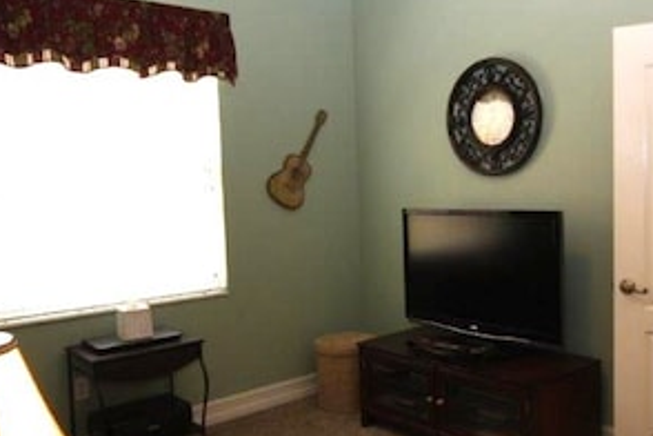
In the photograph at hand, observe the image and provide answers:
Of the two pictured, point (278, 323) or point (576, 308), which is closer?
point (576, 308)

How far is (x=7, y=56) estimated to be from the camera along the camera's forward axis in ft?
10.7

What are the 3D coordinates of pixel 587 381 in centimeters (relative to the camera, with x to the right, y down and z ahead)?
(125, 78, 295)

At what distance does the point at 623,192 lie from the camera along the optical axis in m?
2.69

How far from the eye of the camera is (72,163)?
3.53 metres

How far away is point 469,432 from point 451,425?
12 cm

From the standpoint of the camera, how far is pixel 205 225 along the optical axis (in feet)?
12.9

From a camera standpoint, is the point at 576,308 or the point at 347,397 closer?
the point at 576,308

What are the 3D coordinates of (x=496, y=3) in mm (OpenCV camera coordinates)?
(948, -1182, 3481)

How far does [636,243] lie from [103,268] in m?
2.69

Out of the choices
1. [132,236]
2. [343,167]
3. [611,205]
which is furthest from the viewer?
[343,167]

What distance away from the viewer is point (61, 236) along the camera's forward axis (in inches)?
138

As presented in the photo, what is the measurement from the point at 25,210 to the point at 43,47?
792mm

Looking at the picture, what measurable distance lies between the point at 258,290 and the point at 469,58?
1883 millimetres

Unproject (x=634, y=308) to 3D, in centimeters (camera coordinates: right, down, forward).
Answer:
(136, 40, 269)

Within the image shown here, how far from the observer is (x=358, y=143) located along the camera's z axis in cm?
446

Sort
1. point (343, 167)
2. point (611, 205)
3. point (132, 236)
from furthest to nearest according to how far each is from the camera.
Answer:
point (343, 167), point (132, 236), point (611, 205)

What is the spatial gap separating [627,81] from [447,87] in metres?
1.30

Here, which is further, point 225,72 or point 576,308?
point 225,72

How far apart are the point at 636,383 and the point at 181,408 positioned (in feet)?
7.43

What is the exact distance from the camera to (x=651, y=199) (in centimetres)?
260

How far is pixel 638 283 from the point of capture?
2.66 metres

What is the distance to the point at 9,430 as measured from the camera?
0.90 meters
